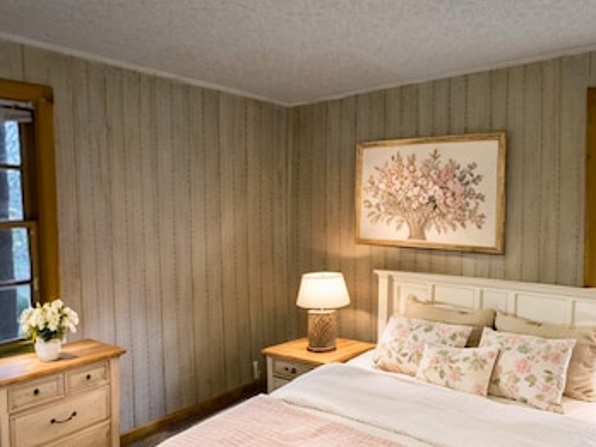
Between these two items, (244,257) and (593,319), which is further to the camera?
(244,257)

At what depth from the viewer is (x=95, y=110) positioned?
10.2 ft

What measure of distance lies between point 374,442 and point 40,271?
215 centimetres

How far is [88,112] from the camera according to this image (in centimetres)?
309

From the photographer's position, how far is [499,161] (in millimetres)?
2926

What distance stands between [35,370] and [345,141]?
8.28 feet

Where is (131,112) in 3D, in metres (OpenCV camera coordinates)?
(-1.06, -0.72, 3.26)

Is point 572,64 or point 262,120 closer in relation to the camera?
point 572,64

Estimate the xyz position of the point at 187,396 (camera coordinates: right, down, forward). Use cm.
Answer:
(-79, 128, 363)

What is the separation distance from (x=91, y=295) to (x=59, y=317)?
41cm

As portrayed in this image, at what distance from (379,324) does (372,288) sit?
0.31 m

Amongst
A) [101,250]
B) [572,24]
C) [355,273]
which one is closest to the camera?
[572,24]

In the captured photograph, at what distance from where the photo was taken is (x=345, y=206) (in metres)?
3.83

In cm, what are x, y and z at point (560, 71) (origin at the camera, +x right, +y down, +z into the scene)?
(157, -91, 269)

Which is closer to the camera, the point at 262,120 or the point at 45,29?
the point at 45,29

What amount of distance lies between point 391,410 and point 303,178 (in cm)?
233

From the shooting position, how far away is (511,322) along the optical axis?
2686mm

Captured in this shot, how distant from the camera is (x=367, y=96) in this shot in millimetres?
3660

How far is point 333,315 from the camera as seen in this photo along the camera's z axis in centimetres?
342

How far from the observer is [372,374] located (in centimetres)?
266

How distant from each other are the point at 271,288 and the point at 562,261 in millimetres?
2347

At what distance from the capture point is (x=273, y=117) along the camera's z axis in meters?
4.09

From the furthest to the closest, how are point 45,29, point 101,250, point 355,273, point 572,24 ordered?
point 355,273 > point 101,250 > point 45,29 > point 572,24
